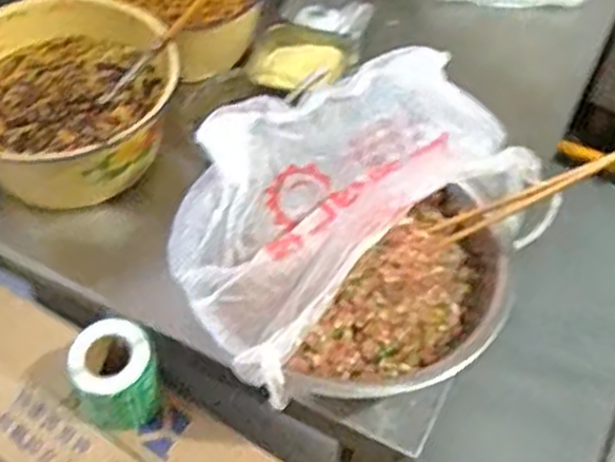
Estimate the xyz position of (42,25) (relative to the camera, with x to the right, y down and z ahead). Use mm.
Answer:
(-288, -223, 821)

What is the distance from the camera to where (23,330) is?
74.2cm

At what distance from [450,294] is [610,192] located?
4.241 ft

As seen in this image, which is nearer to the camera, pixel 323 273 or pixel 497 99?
pixel 323 273

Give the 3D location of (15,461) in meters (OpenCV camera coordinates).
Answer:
(-0.270, 0.213, 0.697)

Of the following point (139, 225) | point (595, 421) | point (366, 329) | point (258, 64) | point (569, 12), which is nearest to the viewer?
point (366, 329)

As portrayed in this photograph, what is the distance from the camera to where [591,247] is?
1.771m

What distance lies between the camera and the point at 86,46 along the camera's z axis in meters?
0.829

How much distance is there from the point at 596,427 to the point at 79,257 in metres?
1.087

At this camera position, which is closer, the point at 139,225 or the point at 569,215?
the point at 139,225

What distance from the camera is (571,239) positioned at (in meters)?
1.786

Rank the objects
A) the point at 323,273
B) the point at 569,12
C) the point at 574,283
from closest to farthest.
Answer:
the point at 323,273
the point at 569,12
the point at 574,283

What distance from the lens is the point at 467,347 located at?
618 mm

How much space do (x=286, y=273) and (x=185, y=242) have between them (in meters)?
0.101

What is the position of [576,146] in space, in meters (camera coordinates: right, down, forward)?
(0.644, -0.203, 1.848)

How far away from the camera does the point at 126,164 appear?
764 millimetres

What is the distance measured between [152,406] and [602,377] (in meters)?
1.118

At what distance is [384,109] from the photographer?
699 mm

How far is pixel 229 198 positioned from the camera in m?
0.663

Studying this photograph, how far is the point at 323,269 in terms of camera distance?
616 millimetres

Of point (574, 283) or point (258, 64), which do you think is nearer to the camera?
point (258, 64)

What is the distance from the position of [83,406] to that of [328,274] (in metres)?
0.273

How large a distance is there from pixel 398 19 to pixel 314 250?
1.807 feet
